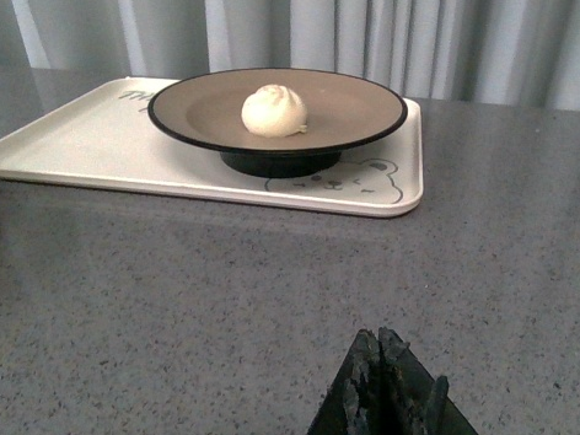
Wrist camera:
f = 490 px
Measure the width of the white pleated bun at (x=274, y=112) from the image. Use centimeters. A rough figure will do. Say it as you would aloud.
Six centimetres

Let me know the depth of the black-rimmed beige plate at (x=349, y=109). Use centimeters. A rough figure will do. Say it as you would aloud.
Forty-eight centimetres

